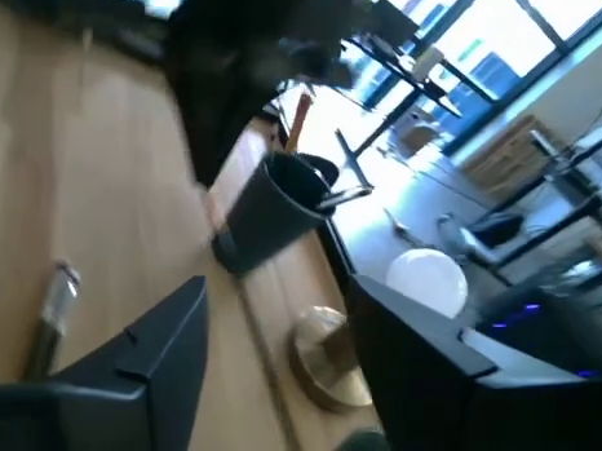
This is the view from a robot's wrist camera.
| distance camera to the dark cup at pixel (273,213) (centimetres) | 34.9 |
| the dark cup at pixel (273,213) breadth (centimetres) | 6.2 |
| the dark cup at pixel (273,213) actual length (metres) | 0.122 |
